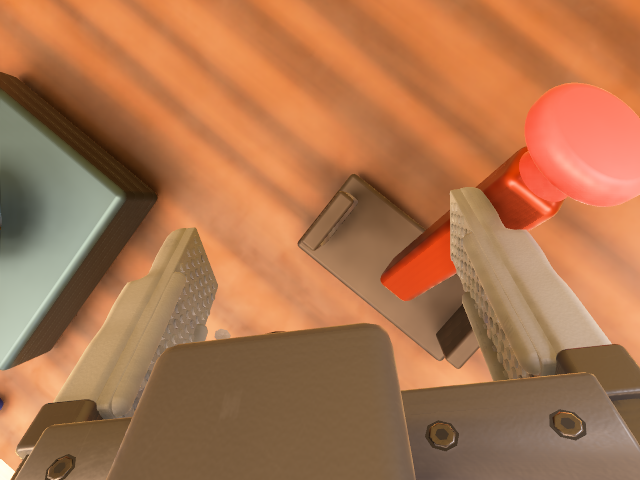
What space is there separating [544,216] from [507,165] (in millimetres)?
19

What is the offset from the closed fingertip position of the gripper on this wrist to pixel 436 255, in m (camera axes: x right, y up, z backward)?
(0.046, -0.006, -0.019)

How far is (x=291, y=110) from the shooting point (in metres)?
0.285

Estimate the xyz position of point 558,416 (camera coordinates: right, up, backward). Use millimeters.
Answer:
(35, -26, -63)

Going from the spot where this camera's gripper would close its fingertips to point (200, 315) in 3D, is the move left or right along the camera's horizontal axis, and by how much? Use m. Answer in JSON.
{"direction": "left", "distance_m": 0.043}

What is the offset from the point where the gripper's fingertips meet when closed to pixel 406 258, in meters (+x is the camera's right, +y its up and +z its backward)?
(0.037, -0.008, -0.036)

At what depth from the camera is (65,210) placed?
0.870 feet

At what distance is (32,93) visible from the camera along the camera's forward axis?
11.82 inches

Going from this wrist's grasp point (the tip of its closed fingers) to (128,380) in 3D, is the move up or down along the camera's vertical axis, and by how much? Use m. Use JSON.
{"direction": "down", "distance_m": 0.032}

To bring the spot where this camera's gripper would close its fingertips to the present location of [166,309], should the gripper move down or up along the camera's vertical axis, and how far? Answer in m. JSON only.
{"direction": "down", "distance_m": 0.019}

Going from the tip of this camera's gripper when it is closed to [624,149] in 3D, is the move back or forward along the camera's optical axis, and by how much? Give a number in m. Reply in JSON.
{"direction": "back", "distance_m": 0.047}

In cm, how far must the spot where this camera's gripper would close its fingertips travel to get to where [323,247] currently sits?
12.0

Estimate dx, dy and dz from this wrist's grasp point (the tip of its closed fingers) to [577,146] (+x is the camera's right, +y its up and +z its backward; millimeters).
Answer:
(62, 24, 51)

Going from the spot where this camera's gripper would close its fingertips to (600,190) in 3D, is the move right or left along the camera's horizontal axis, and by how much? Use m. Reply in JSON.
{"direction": "right", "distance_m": 0.067}

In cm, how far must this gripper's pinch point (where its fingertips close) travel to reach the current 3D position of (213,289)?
4.7

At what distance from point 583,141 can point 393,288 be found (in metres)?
0.124

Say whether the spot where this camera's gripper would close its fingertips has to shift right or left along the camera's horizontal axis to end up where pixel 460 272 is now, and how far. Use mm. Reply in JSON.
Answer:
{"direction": "right", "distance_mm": 45}

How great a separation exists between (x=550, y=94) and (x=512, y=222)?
0.041 metres

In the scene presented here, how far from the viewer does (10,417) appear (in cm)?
33.6

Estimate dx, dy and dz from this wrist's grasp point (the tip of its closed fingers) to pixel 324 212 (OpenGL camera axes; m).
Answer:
(0.000, 0.015, -0.075)
